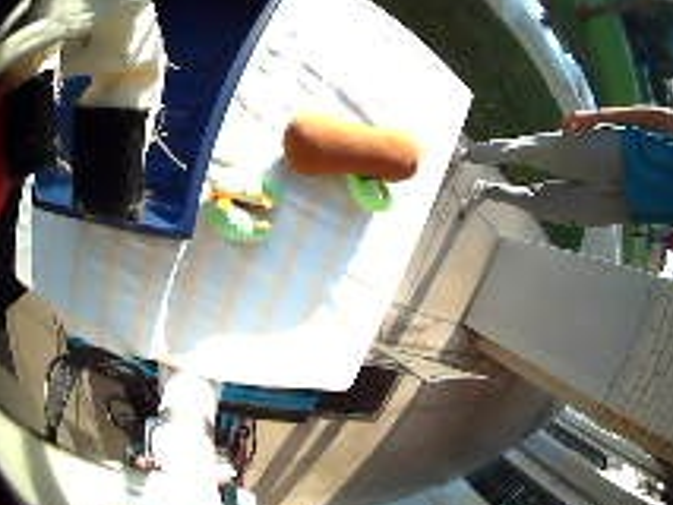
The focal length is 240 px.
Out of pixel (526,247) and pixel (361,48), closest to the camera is pixel (361,48).
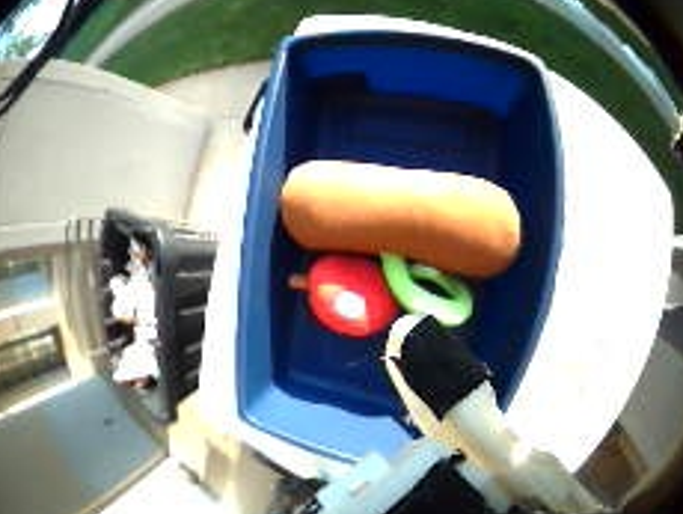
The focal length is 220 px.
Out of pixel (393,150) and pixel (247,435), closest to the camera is pixel (393,150).
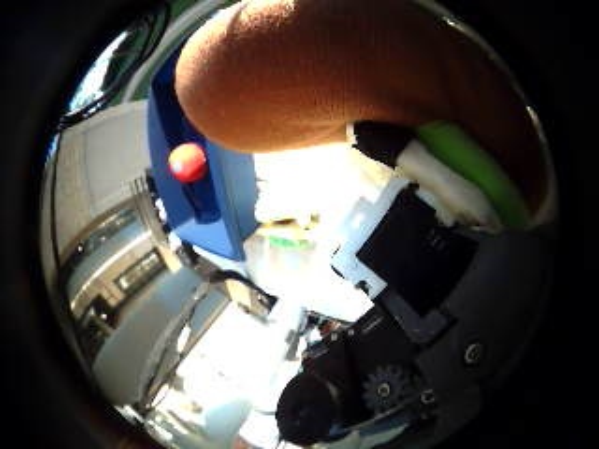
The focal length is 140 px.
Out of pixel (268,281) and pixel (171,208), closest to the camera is pixel (171,208).
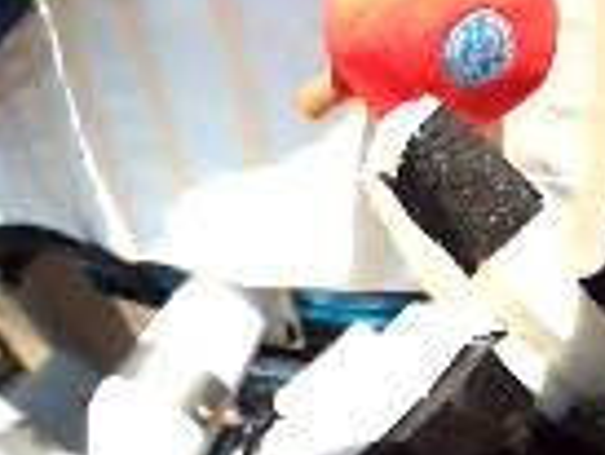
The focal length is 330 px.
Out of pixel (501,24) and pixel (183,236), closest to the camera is pixel (501,24).
